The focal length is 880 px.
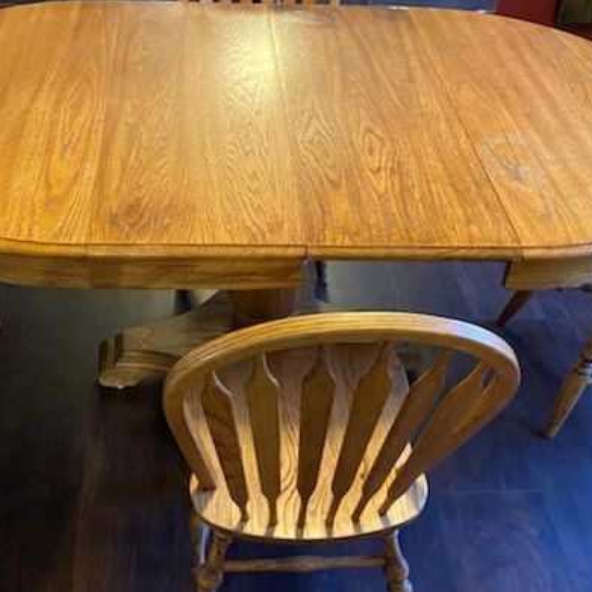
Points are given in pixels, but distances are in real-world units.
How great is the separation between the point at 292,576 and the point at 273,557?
49mm

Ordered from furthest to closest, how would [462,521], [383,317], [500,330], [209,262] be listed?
[500,330]
[462,521]
[209,262]
[383,317]

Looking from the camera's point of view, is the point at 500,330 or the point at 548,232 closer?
the point at 548,232

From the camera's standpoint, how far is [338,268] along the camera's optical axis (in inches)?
90.7

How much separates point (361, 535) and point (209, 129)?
66 centimetres

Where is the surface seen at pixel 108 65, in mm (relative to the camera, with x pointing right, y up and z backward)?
(-336, 412, -1546)

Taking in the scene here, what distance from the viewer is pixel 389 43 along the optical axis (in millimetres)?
1715

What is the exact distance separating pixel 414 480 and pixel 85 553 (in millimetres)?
709

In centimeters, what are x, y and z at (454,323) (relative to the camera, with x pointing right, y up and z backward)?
(17, -3, -95)

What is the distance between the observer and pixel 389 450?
1.12 meters

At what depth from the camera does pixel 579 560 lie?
1684mm

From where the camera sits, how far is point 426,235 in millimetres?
1204

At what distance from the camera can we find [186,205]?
1.22 metres

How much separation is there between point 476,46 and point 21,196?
3.19ft

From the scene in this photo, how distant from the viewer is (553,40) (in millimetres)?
1785

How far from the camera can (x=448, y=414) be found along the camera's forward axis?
1.08 meters

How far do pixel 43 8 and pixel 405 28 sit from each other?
73 cm

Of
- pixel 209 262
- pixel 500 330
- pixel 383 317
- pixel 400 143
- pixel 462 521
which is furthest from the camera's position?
pixel 500 330

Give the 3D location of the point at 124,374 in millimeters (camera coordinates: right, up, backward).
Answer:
(-369, -169, -1889)

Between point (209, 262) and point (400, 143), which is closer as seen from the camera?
point (209, 262)

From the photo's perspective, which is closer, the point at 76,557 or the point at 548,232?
the point at 548,232

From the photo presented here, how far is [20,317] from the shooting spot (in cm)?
207

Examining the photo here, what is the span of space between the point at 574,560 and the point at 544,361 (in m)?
0.54
